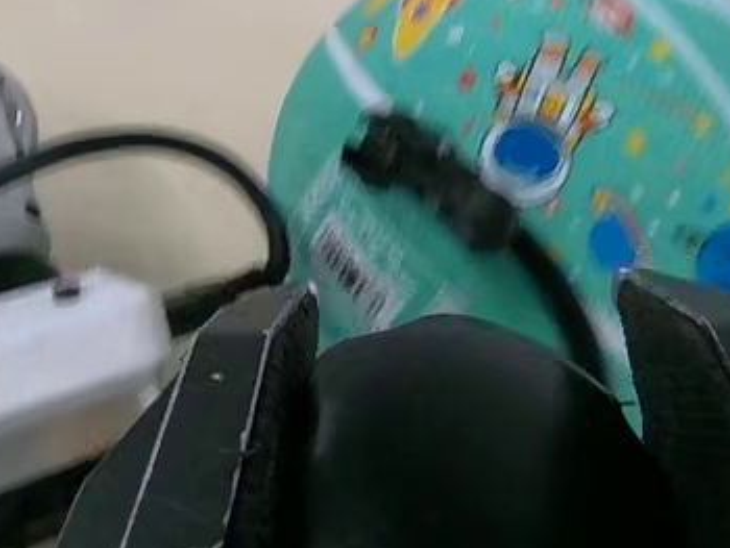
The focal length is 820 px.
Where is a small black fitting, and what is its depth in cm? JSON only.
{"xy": [397, 153], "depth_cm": 19.0}
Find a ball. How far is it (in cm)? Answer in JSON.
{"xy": [553, 157], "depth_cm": 19.6}
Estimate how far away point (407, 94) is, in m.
0.206
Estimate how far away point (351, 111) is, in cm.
21.3
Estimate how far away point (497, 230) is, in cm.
18.4
